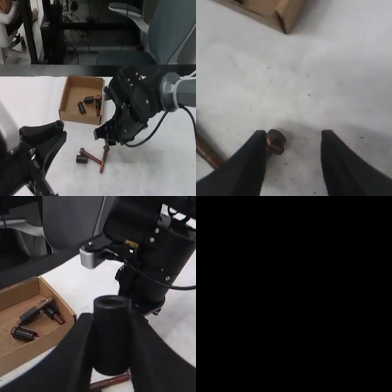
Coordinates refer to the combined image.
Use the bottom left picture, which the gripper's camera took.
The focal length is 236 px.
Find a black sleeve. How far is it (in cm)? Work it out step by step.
Pixel: (109, 339)
Edge pixels: (111, 295), (111, 375)
Size in the image = 375 - 295 = 80 px
Physical size ~ 3.6 cm
Depth = focal length * physical size / size in the image = 236 * 3.6 / 80 = 10.6 cm
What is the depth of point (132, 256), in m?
0.29
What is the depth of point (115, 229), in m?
0.27
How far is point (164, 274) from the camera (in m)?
0.28
